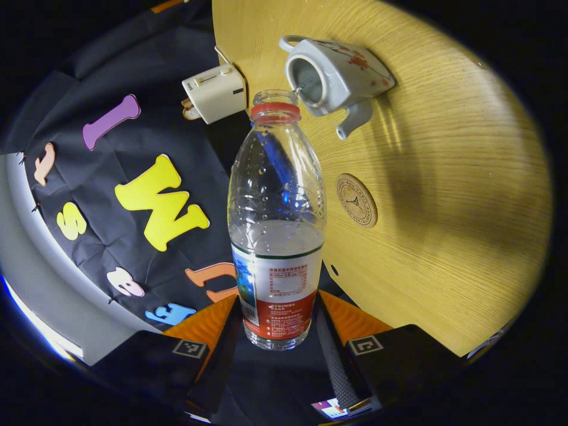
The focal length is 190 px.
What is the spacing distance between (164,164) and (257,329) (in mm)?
627

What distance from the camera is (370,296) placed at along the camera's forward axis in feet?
1.50

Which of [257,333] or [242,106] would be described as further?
[242,106]

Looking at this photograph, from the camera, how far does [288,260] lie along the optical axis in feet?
0.30

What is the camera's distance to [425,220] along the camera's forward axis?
0.17 metres

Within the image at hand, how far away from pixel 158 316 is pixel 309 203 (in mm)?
1242

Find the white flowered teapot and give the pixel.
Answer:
[332,76]

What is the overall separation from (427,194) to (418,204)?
22 mm

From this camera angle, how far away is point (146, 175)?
52.0 cm

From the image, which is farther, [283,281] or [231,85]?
[231,85]

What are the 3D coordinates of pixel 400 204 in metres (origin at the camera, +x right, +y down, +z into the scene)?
(0.144, -0.013, 0.203)

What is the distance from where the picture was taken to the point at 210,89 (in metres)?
0.30

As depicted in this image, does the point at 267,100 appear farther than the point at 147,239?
No

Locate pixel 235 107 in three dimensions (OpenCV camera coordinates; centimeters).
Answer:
(-12.7, -32.3, 42.3)

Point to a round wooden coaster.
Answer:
(356, 200)

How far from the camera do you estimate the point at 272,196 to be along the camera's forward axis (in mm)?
91

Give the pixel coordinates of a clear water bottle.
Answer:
(277, 195)

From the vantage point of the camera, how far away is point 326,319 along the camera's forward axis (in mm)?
98

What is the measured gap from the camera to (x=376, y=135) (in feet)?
0.57

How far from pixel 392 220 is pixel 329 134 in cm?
17.3
